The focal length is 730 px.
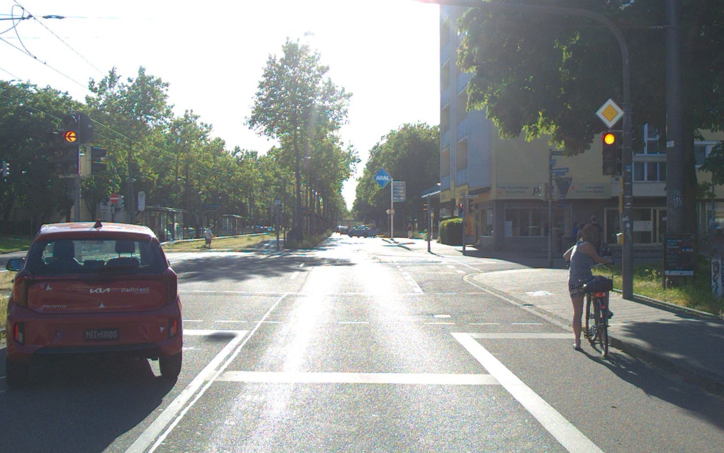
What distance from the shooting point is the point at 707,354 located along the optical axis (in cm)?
833

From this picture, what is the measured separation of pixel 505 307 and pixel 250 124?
41068 mm

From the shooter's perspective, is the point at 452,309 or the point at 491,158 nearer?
the point at 452,309

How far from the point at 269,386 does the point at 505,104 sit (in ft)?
42.9

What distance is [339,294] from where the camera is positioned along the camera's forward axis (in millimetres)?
16480

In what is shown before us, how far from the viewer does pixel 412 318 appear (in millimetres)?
12346

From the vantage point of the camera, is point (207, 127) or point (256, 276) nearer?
point (256, 276)

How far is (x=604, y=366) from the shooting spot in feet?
26.9

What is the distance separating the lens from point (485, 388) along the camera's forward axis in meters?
7.14

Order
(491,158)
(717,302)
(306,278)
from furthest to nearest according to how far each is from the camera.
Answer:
1. (491,158)
2. (306,278)
3. (717,302)

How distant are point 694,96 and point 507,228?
2722 cm

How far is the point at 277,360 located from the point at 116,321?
218 centimetres

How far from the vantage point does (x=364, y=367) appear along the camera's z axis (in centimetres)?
809

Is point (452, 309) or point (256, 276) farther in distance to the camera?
point (256, 276)

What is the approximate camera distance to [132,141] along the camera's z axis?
50.6m

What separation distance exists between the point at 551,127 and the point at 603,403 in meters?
18.4

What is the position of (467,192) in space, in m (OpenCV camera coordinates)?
(6.66, -2.05, 45.97)

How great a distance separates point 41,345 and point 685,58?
1701 centimetres

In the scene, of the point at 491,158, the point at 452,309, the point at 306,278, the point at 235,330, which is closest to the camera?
the point at 235,330

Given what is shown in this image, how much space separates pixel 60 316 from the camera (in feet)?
21.7

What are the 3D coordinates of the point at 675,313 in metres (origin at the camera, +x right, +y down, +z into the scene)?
(5.10, 1.36, 11.87)

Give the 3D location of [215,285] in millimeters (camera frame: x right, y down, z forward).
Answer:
(-3658, 1405, 18200)

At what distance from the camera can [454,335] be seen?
10.4 metres
